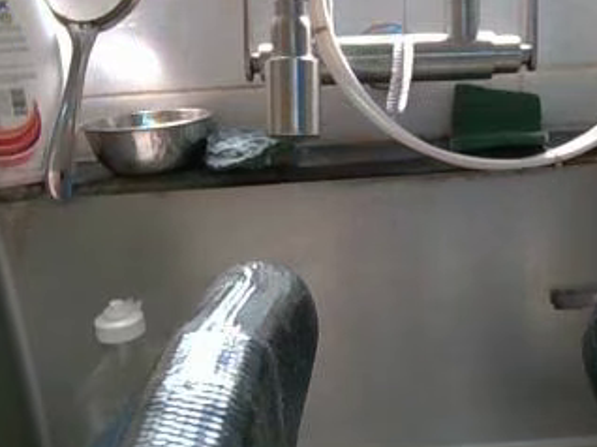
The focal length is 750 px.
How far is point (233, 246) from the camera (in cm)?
49.7
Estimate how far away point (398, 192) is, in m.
0.492
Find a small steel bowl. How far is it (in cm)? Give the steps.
Pixel: (149, 138)
Endpoints: (92, 149), (208, 137)
Apparent size = √((208 − 92)² + (149 − 137)²) = 117 px
Real size ≈ 7.2 cm
Depth = focal length × real size / apparent size = 750 × 7.2 / 117 = 46.2 cm
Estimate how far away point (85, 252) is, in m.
0.491
